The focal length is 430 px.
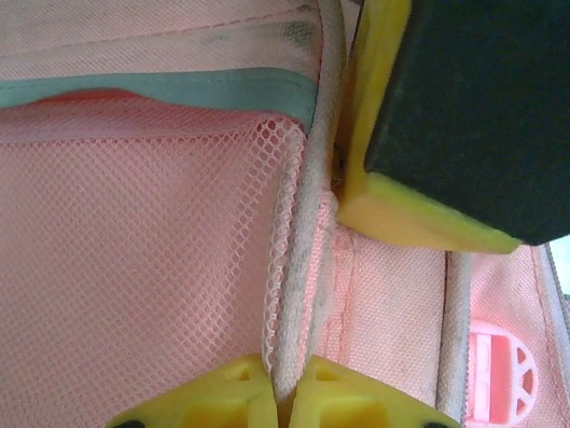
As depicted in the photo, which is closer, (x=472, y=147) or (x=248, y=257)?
(x=472, y=147)

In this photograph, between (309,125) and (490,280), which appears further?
(490,280)

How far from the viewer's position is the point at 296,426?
2.48 inches

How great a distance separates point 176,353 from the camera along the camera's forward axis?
103mm

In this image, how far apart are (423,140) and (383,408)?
43 mm

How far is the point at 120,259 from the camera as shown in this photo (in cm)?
11.4

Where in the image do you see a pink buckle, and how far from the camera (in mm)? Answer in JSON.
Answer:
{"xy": [497, 377], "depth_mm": 134}

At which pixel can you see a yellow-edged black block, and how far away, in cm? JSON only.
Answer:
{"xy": [486, 92], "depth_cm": 5.6}

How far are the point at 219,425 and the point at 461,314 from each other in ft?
0.237

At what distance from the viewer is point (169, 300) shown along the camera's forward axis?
0.351 ft

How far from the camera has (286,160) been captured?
0.093m

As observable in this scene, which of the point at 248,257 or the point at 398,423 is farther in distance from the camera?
the point at 248,257

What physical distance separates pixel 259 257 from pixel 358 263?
0.028 meters

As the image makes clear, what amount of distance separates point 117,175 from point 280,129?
0.051m

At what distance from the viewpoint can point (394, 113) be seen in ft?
0.200

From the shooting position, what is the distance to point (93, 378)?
0.362 ft

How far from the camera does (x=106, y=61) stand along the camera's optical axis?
120 millimetres

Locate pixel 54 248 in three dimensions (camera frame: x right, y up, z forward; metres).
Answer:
(-0.068, -0.010, 0.122)

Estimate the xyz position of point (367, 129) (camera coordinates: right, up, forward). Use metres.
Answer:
(0.014, 0.014, 0.072)
